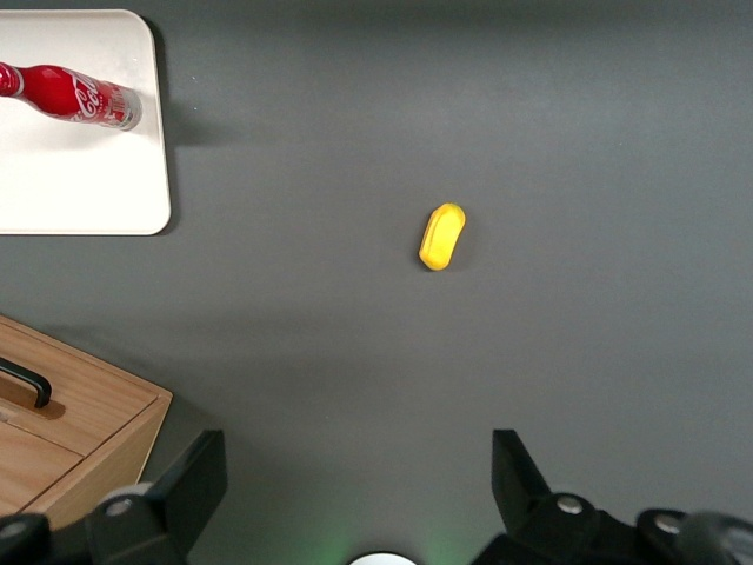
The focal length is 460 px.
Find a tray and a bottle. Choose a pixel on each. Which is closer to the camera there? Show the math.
Tray: at (105, 187), depth ~ 58.7 cm
Bottle: at (73, 98), depth ~ 45.4 cm
Compare the depths: 45.4 < 58.7
Answer: bottle
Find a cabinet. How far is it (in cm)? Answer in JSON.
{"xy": [82, 434], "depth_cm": 50.9}
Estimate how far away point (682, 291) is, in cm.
59.6
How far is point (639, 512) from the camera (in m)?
0.674
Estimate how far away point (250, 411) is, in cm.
65.5
